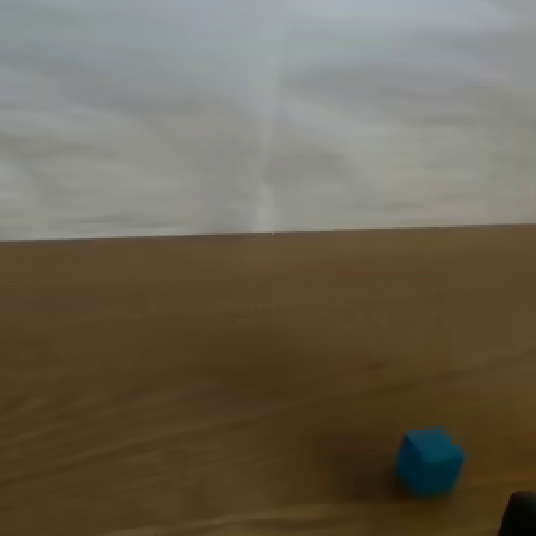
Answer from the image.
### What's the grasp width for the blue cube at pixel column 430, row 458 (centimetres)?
3.4 centimetres.

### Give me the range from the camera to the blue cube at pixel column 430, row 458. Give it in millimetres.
339 millimetres.

